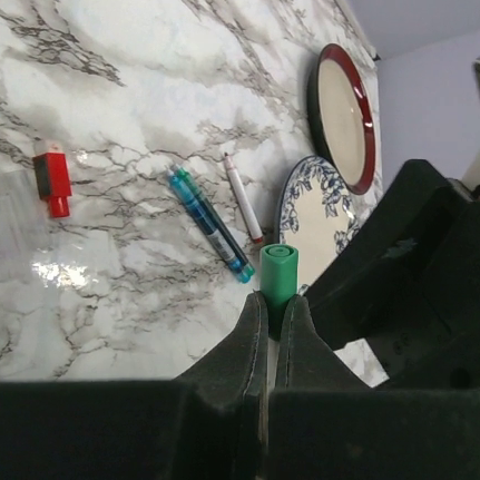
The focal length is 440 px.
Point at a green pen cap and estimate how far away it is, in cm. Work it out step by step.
Location: (277, 273)
Edge pixels: (261, 291), (297, 293)
Span in the image = √((297 − 261)² + (293 − 291)²) = 36 px
Real span ≈ 1.1 cm
Depth = focal length × real span / span in the image = 440 × 1.1 / 36 = 13.4 cm
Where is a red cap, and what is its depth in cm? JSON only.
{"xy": [51, 182], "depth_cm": 22.5}
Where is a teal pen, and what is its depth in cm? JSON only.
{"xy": [208, 225], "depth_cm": 33.9}
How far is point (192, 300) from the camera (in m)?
0.327
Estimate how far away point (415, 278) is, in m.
0.191
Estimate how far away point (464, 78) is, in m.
0.785
